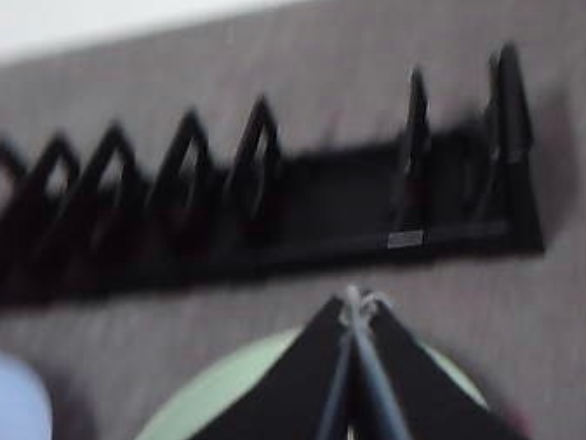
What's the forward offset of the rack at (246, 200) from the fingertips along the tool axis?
15 inches from the fingertips.

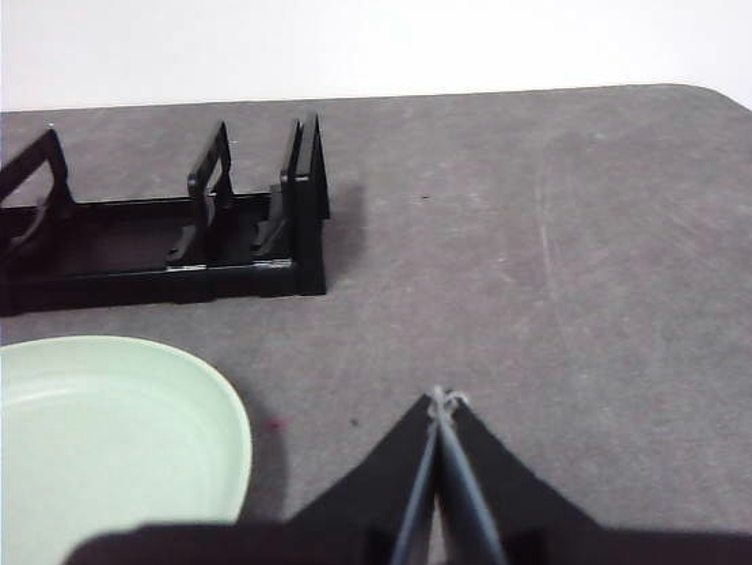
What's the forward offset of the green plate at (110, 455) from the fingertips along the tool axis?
5 inches from the fingertips.

